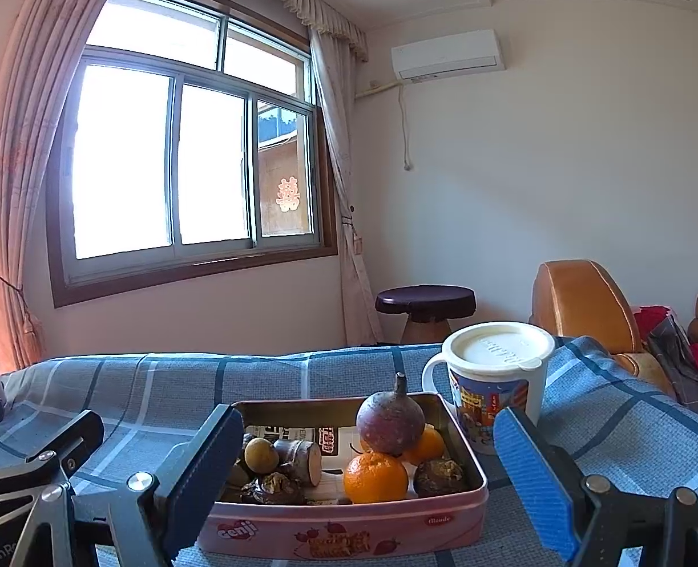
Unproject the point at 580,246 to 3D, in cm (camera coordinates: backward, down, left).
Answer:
(-192.2, -27.1, -149.6)

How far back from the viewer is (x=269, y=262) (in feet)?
6.278

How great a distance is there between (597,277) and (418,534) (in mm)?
1234

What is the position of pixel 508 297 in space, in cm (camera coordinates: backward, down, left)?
(-222.6, 8.3, -108.6)

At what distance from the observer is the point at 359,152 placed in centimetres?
261.4

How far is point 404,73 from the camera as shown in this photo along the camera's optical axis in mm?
2249

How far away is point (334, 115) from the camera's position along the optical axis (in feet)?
7.246

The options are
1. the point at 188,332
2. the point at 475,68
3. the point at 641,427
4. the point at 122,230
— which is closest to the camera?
the point at 641,427

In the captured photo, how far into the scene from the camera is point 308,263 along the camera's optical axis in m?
2.211

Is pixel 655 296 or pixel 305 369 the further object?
pixel 655 296

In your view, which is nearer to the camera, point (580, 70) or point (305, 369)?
point (305, 369)

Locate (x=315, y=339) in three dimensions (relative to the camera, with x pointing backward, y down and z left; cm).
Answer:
(-224.8, 35.9, 21.9)

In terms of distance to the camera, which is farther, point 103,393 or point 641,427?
point 103,393

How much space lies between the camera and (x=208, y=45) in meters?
1.537

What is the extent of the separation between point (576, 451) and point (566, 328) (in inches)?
33.47

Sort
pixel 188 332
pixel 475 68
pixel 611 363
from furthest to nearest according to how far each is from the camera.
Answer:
pixel 475 68
pixel 188 332
pixel 611 363

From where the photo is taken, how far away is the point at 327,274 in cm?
237.6

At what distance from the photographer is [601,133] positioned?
171.1 centimetres

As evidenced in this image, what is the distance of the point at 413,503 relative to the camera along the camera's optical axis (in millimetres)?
166

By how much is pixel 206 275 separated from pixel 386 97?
1.914 meters

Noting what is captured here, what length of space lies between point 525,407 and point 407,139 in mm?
2489

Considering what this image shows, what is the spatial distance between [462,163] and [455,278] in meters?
0.812

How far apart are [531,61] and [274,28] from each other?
173.7 centimetres
